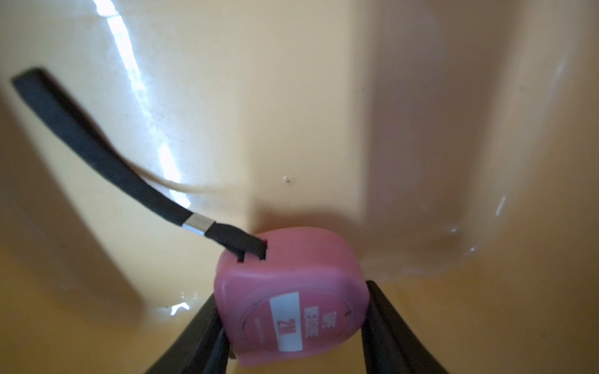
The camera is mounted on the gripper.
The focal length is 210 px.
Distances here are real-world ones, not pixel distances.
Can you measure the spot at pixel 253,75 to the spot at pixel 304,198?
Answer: 51 millimeters
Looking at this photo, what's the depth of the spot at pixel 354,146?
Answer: 88 millimeters
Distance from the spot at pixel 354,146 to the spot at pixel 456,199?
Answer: 67 millimeters
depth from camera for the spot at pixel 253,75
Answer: 71 millimeters
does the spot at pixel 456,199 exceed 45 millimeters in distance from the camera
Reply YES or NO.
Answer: YES
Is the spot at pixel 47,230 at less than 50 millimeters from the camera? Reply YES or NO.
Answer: NO
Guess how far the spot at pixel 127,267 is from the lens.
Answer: 102 millimeters
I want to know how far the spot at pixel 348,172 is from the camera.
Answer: 94 millimeters
